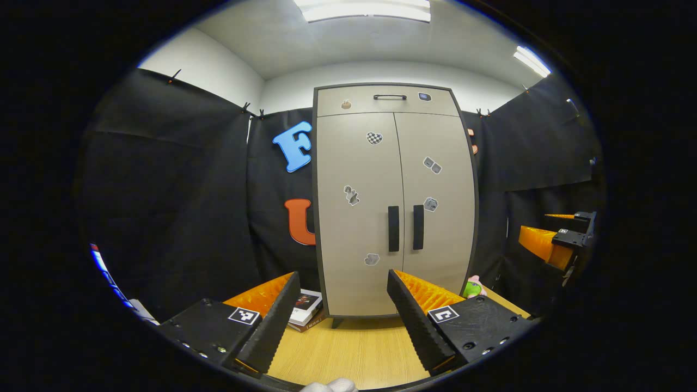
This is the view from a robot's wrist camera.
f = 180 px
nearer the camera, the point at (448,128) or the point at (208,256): the point at (448,128)
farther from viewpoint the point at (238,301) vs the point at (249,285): the point at (249,285)
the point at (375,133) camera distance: 49.2 centimetres
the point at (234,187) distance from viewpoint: 83.8 centimetres
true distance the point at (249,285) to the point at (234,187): 67.0 centimetres
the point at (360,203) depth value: 48.9 centimetres
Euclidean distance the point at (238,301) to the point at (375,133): 53.5 centimetres
